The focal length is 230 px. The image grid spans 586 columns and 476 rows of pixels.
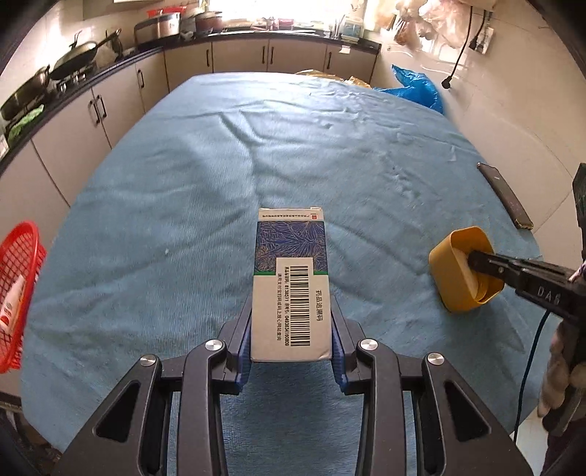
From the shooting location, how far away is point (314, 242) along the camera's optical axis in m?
0.110

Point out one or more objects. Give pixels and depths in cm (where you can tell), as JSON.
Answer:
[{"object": "red mesh basket", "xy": [29, 247]}, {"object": "yellow cup", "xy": [463, 268]}, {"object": "blue-covered table", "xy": [183, 183], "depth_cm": 19.0}, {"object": "blue plastic bag", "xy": [417, 87], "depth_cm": 63.1}]

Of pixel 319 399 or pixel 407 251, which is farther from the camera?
pixel 407 251

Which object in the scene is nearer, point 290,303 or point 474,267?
point 290,303

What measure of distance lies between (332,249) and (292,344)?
9.4 centimetres

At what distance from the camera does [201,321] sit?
125 mm

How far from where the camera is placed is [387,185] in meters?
0.223

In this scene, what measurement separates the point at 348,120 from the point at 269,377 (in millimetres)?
345

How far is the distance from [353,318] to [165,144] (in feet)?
0.899

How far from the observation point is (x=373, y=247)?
0.173 metres

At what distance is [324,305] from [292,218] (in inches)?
1.88

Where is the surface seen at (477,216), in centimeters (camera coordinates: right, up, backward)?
(24.5, 3.5, -22.1)

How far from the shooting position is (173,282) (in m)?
0.137

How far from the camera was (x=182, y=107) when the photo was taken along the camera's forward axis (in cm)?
29.1

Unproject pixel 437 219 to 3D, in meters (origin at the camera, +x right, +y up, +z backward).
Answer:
(0.156, 0.025, -0.204)

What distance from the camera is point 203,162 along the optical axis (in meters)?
0.210

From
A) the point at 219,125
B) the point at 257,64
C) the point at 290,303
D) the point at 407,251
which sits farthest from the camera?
the point at 257,64

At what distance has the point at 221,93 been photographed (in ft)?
1.088
